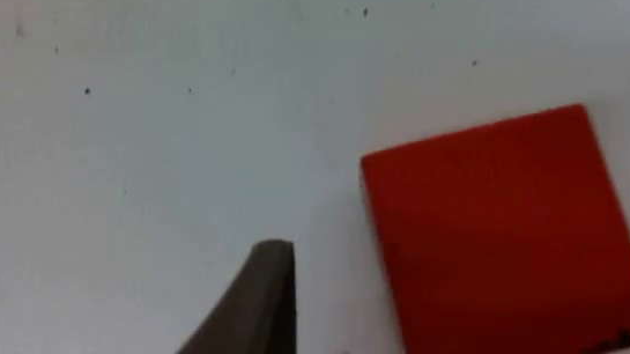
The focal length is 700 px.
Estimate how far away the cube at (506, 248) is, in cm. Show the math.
Real span: about 5.0 cm
Edges: (387, 278), (625, 219)
Apparent span = sqrt((625 - 387)^2 + (278 - 219)^2) = 245 px
Depth = focal length * real span / apparent span = 700 * 5.0 / 245 = 14.3 cm
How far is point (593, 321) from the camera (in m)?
0.139
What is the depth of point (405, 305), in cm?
14.2
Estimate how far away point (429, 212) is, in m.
0.146
